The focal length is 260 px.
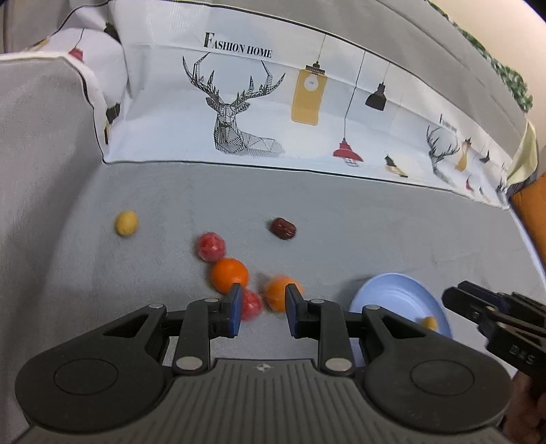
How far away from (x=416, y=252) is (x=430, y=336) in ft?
1.256

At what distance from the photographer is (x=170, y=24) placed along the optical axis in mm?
285

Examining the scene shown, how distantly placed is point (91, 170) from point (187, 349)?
307 mm

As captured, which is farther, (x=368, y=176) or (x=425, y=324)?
(x=368, y=176)

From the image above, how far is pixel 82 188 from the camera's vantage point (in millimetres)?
244

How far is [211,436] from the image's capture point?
36 mm

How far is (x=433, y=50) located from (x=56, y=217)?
77.6 centimetres

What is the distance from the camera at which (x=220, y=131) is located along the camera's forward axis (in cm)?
41.0

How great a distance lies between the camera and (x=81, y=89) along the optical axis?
0.627 feet

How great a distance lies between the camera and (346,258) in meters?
0.334

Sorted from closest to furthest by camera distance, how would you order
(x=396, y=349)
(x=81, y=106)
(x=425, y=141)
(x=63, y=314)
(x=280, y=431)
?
(x=280, y=431), (x=396, y=349), (x=63, y=314), (x=81, y=106), (x=425, y=141)

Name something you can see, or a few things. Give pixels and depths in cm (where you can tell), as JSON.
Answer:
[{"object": "small yellow fruit", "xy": [126, 223], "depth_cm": 24.4}, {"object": "dark red date", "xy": [283, 228], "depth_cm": 31.6}, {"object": "printed white cloth band", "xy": [306, 112]}, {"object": "small yellow-orange fruit", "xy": [428, 321]}, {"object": "light blue round plate", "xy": [392, 289], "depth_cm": 30.9}, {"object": "small red wrapped fruit", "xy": [252, 305], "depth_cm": 23.2}]

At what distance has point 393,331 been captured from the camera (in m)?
0.080

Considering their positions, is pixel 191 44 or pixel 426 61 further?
pixel 426 61

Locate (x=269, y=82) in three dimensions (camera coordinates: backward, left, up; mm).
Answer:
(-413, -7, 268)

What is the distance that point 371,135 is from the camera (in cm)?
52.5

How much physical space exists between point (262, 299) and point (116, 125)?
34.2cm

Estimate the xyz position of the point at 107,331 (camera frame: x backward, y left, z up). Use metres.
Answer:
(-0.068, 0.053, -0.035)
